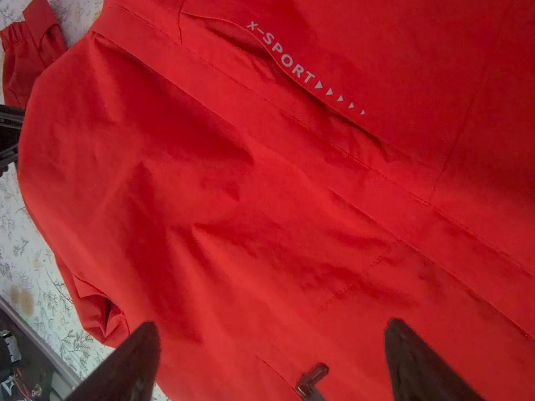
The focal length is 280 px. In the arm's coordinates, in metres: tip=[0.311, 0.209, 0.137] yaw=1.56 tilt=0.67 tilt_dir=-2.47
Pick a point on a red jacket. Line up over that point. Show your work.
Red jacket: pixel (340, 133)
Where the gripper would land: (340, 270)
Gap right in the picture ≈ 0.002 m
Gap up in the picture ≈ 0.083 m
Picture right, in the arm's axes = (cos(yaw), sin(yaw)) = (cos(1.56), sin(1.56)) = (0.011, 1.000)
Picture up, in the arm's axes = (-sin(yaw), cos(yaw)) = (-1.000, 0.011)
Move = gap right × picture right + gap up × picture up = 0.002 × (0.011, 1.000) + 0.083 × (-1.000, 0.011) = (-0.083, 0.003) m
Target = tip + move = (0.311, 0.209) + (-0.083, 0.003) = (0.228, 0.212) m
Length of the move = √((-0.083)² + 0.003²) = 0.083 m
Lined up before moving (within 0.02 m)? 0.083 ≥ 0.02, so no
